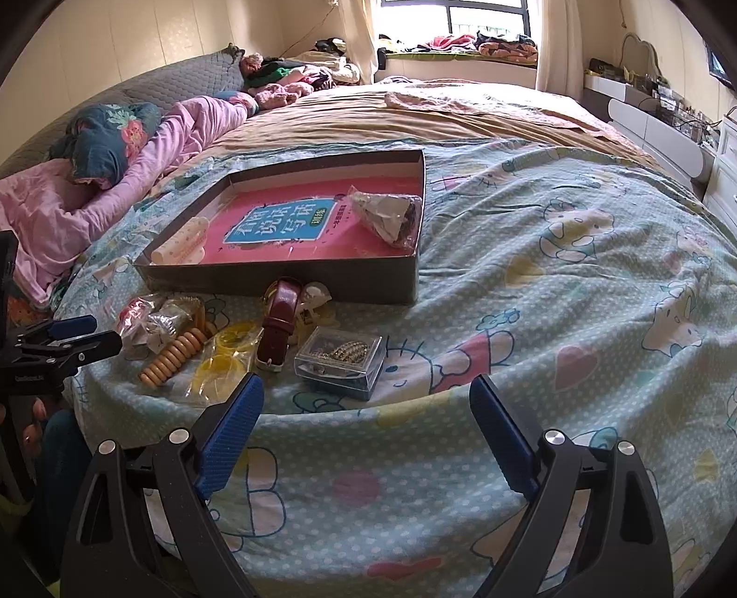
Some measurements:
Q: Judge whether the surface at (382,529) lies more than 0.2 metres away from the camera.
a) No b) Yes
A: a) No
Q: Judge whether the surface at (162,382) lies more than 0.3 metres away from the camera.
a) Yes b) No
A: b) No
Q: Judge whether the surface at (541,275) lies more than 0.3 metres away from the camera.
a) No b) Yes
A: a) No
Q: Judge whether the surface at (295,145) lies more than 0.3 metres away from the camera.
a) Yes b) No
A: a) Yes
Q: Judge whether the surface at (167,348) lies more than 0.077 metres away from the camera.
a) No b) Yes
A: b) Yes
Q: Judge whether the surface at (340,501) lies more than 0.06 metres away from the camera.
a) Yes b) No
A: a) Yes
